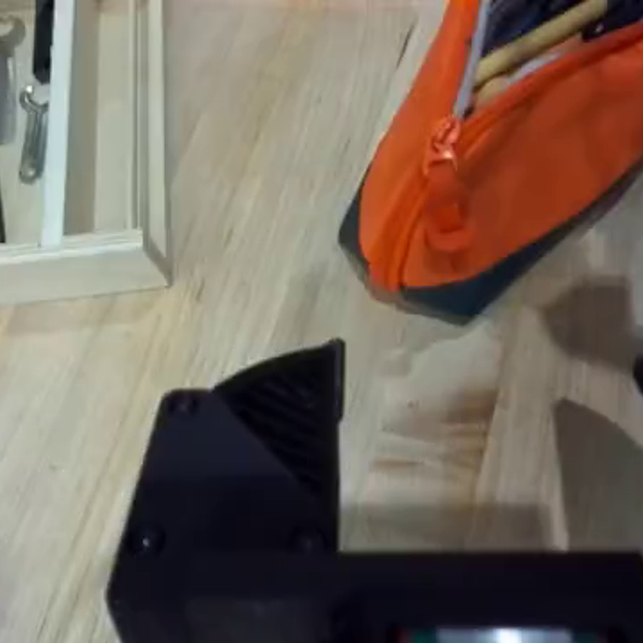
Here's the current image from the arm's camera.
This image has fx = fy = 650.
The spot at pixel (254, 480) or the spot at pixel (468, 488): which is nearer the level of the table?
The spot at pixel (468, 488).
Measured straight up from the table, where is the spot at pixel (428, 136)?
90 millimetres.
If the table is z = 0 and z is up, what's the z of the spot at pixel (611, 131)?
55 millimetres.
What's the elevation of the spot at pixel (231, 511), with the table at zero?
181 millimetres.
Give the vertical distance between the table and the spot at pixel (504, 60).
49 millimetres.
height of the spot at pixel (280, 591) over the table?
197 millimetres.
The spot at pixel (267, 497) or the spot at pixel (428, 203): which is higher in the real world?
The spot at pixel (267, 497).
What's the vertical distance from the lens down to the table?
285 millimetres.
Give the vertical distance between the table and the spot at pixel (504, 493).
0 millimetres.
